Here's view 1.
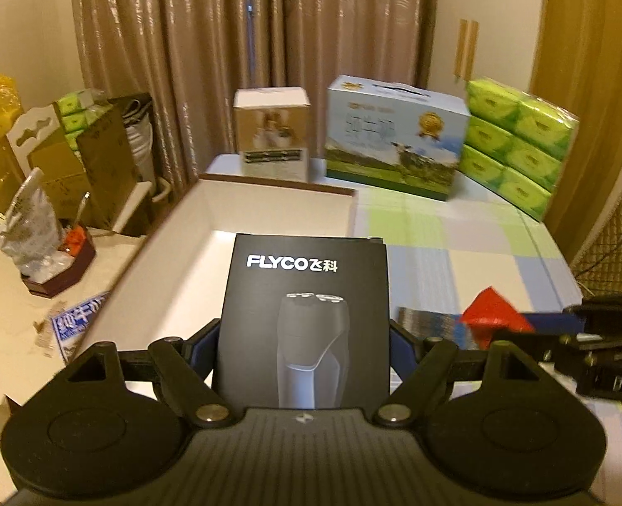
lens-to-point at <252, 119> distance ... 51.1 centimetres
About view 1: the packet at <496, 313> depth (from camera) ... 15.4 centimetres
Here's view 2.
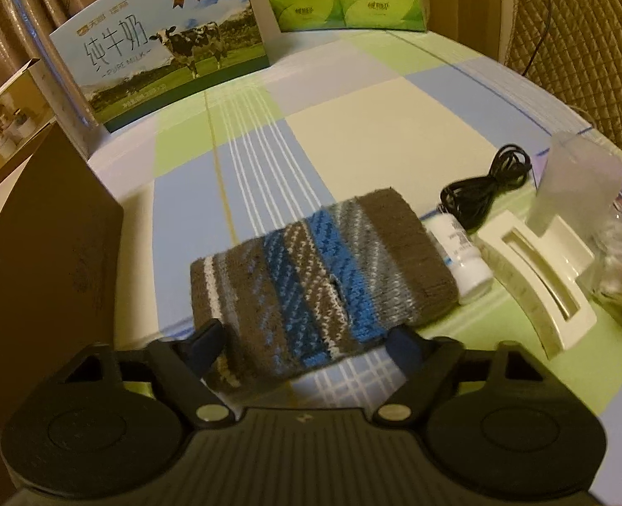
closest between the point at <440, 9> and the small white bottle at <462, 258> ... the small white bottle at <462, 258>
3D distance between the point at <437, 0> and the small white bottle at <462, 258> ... 69.3 centimetres
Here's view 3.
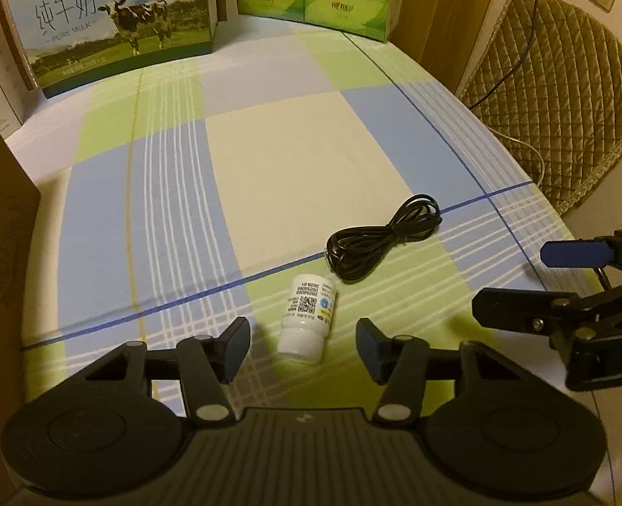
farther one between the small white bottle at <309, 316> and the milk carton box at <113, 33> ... the milk carton box
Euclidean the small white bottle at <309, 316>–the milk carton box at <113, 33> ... 41.1 centimetres
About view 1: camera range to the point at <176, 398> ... 6.2 centimetres
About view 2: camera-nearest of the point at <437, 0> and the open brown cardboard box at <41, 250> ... the open brown cardboard box at <41, 250>
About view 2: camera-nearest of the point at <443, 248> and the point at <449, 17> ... the point at <443, 248>
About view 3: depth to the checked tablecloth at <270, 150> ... 25.2 centimetres
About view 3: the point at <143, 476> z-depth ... 3.8 centimetres
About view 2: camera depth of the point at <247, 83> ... 35.6 centimetres
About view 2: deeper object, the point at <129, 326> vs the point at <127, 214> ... the point at <127, 214>
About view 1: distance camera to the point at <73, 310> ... 57.0 centimetres
